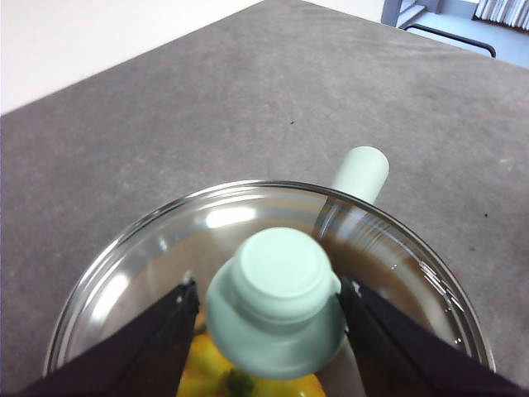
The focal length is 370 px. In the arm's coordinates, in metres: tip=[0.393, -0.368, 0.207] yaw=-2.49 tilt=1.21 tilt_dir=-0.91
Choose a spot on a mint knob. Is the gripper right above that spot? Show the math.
Mint knob: at (277, 289)
Where the gripper would land: (273, 289)
Offset right in the picture: about 0.001 m
Offset up in the picture: about -0.010 m
Picture right, in the arm's axes = (cos(yaw), sin(yaw)) = (cos(-2.49), sin(-2.49)) = (-0.795, -0.606)
Picture up, in the arm's axes = (-sin(yaw), cos(yaw)) = (0.606, -0.795)
Move = offset right * picture right + offset up * picture up = 0.001 * (-0.795, -0.606) + (-0.010) * (0.606, -0.795) = (-0.007, 0.007) m
Goal = tip + move = (0.393, -0.368) + (-0.007, 0.007) = (0.386, -0.361) m
Length of the move = sqrt((-0.007)^2 + 0.007^2) = 0.010 m
Lined up (within 0.02 m)? 0.010 < 0.02, so yes
